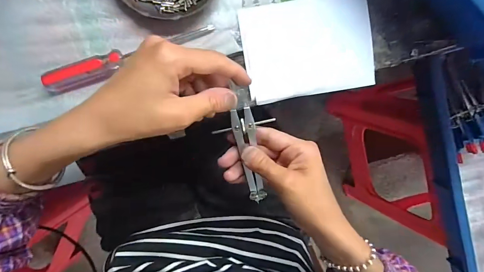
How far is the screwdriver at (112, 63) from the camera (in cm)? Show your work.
Edge pixels: (42, 85), (213, 31)
Physical size across the view ~ 18.1 cm
Size in pixels = sqrt((213 - 42)**2 + (85 - 31)**2) = 179 px
Focal length ~ 290 px
Depth = focal length * physical size / size in pixels = 290 * 18.1 / 179 = 29.3 cm
